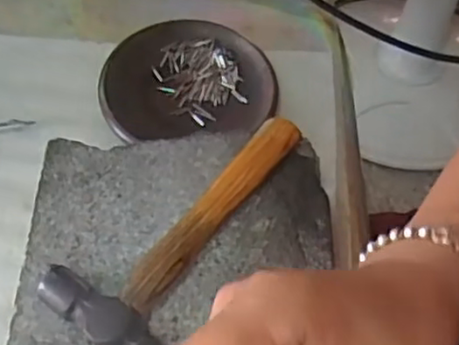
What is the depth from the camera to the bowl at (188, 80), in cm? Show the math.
Opposite edges: (98, 88), (275, 74)
True size across the line of sight ~ 11.9 cm
Apparent size = sqrt((275 - 98)**2 + (88 - 74)**2) = 178 px
Focal length ~ 670 px
Distance = focal length * true size / apparent size = 670 * 11.9 / 178 = 44.8 cm
